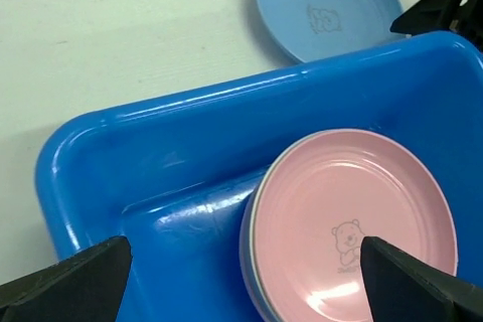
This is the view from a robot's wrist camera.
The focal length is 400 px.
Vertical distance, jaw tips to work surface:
225 millimetres
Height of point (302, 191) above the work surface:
64 millimetres
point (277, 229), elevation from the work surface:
67 millimetres
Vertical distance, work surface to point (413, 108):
45 millimetres
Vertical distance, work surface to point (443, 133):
62 millimetres
